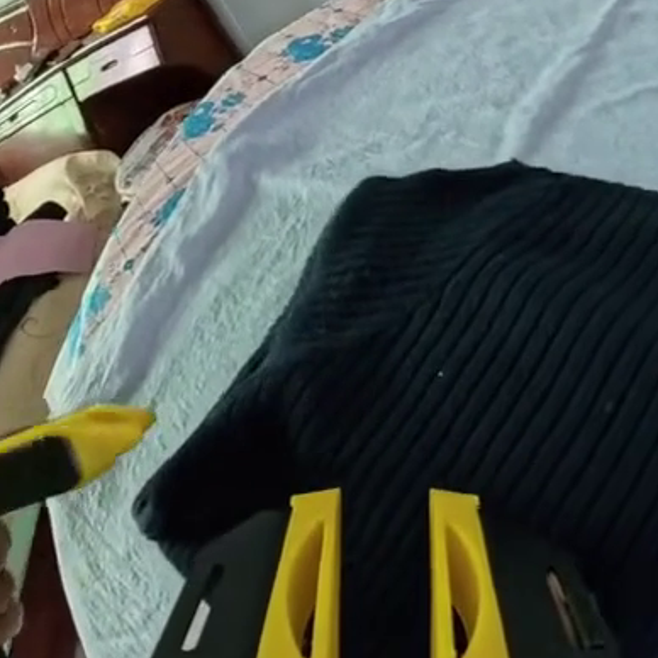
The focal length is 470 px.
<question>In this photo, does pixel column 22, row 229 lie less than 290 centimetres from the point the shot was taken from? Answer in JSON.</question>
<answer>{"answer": true}</answer>
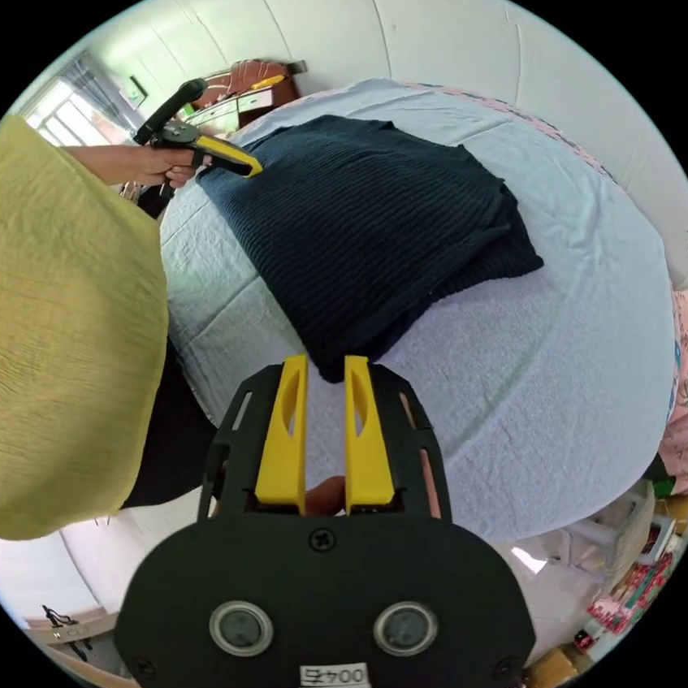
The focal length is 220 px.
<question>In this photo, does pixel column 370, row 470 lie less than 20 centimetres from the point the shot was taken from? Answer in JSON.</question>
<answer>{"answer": true}</answer>
